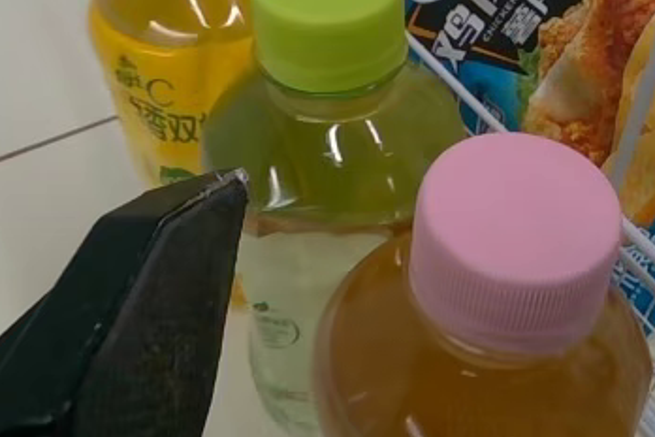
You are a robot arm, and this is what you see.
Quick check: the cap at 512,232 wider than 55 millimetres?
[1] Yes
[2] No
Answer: 2
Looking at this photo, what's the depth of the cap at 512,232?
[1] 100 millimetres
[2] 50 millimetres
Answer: 1
